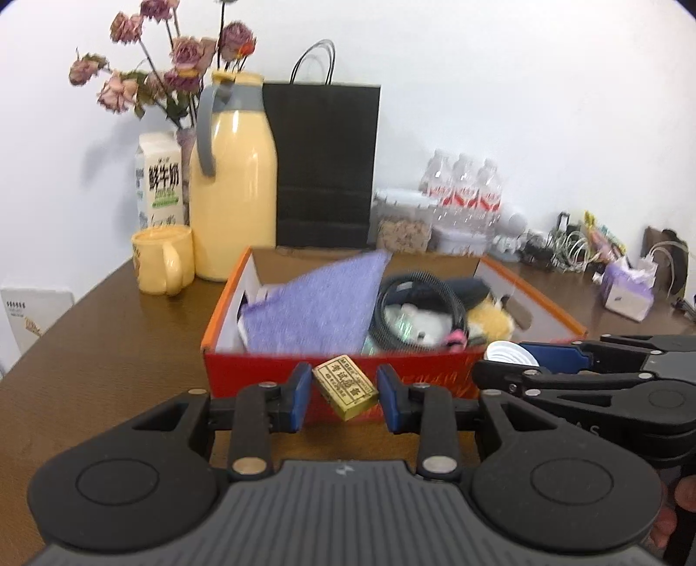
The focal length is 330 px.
An arrow in the image starts at the small gold bar-shaped block at (346, 386) and ends at the yellow thermos jug. Ignoring vertical movement, which way does it point, right or left?
Answer:
Left.
Name the side of the yellow mug where the small gold bar-shaped block at (346, 386) is, left or right.
Answer:
Right.
If you covered the half of the photo that doesn't show the milk carton at (159, 183), which half would stay visible, right or left?
Answer:
Left.
Would the claim that the small gold bar-shaped block at (346, 386) is smaller than the yellow mug be incorrect for the real objects?
Answer:
No.
Towing the yellow mug and the small gold bar-shaped block at (346, 386) away from the lens together, is the small gold bar-shaped block at (346, 386) the trailing one?
Answer:
Yes.
